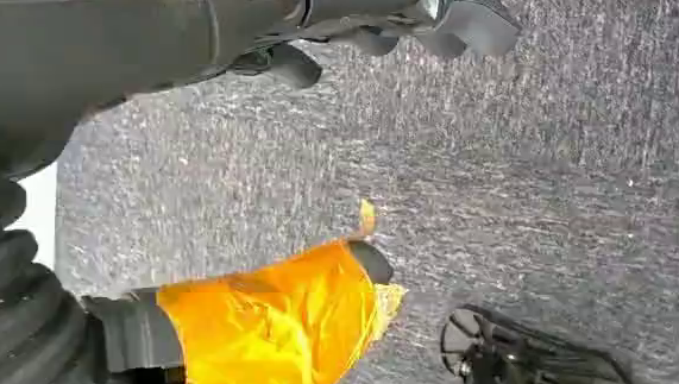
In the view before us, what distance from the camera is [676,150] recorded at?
0.51 m

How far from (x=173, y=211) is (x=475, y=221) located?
24.38 inches

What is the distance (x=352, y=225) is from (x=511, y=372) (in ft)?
1.00

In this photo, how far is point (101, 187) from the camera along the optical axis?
1.16 metres

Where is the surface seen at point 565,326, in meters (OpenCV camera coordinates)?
(0.273, 0.163, 0.594)

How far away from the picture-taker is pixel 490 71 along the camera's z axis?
0.62 metres

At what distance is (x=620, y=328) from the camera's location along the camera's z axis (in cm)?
55.7

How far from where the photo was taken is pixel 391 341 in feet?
2.47

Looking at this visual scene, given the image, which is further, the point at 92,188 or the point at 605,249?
the point at 92,188

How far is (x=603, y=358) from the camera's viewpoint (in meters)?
0.57

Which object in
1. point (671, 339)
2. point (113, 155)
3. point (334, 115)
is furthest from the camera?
point (113, 155)

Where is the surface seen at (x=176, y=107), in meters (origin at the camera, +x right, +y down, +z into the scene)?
(-0.300, -0.158, 0.987)

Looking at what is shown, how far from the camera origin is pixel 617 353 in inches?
22.10

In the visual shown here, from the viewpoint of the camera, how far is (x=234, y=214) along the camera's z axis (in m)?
0.92

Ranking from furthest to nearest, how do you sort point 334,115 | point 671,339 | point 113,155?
point 113,155, point 334,115, point 671,339

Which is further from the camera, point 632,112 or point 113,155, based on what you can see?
point 113,155

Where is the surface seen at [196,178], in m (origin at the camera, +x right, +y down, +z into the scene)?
(-0.259, -0.024, 0.973)

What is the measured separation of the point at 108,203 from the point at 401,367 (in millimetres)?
748

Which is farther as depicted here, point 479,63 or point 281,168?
point 281,168

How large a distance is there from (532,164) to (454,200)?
11.3cm

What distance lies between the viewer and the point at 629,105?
0.53m

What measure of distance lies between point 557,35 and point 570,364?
0.39m

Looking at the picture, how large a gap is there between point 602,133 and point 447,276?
10.63 inches
